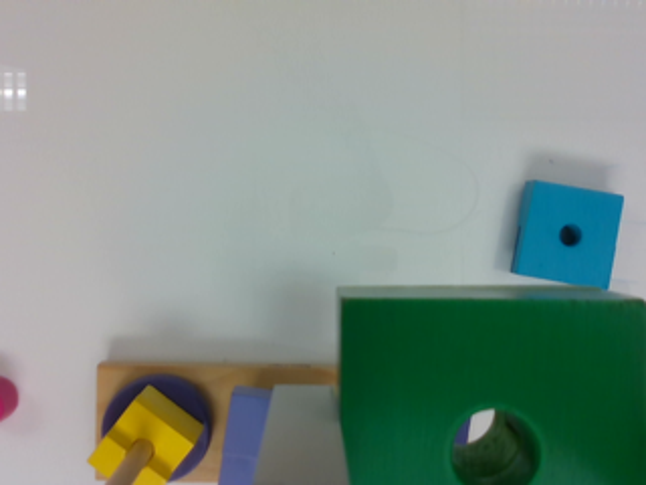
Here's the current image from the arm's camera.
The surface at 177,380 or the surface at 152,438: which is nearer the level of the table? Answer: surface at 177,380
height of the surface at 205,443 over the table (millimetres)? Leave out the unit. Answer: 35
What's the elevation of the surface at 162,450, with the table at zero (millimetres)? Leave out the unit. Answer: 66
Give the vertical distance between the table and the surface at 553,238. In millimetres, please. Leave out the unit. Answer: 25
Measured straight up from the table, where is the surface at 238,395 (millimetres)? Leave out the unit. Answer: 89
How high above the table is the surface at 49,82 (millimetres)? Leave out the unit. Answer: 0
